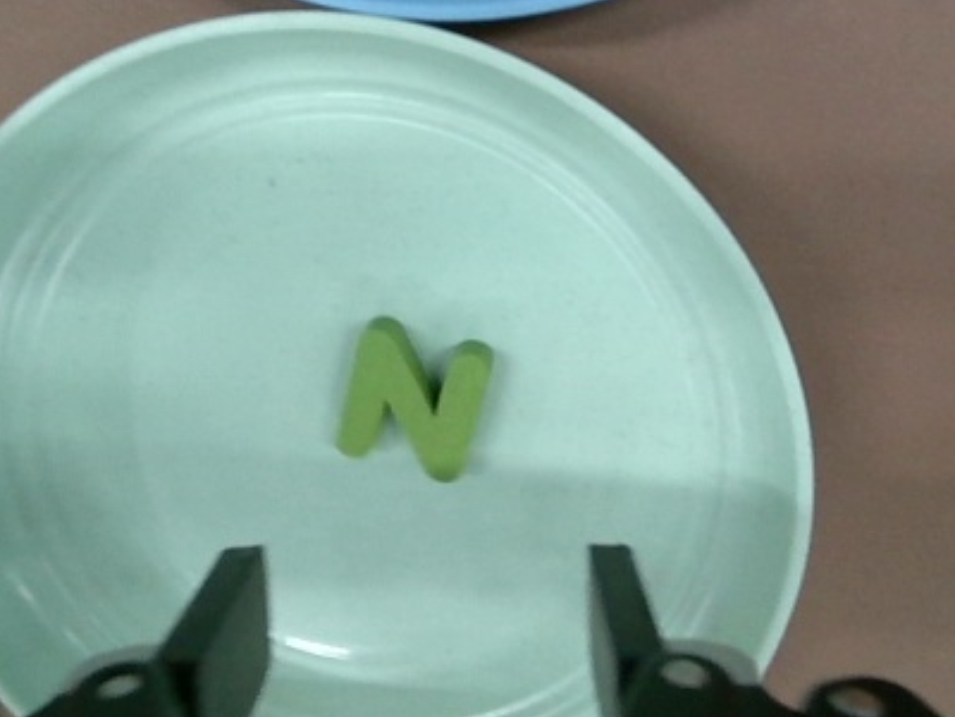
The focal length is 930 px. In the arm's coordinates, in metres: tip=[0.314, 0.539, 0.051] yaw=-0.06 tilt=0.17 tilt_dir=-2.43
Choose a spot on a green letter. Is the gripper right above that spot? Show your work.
Green letter: pixel (390, 381)
Spot straight below the gripper: (458, 480)
Offset right in the image ≈ -0.014 m
Offset up in the image ≈ 0.023 m
Image right, in the arm's axes = (cos(yaw), sin(yaw)) = (cos(-0.06), sin(-0.06)) = (0.998, -0.060)
Image up, in the arm's axes = (-sin(yaw), cos(yaw)) = (0.060, 0.998)
Move = offset right * image right + offset up * image up = -0.014 * (0.998, -0.060) + 0.023 * (0.060, 0.998) = (-0.013, 0.024) m
New position = tip + move = (0.314, 0.539) + (-0.013, 0.024) = (0.301, 0.563) m
Distance to move = sqrt((-0.013)^2 + 0.024^2) = 0.027 m
Lined up (within 0.02 m)? 0.027 >= 0.02, so no
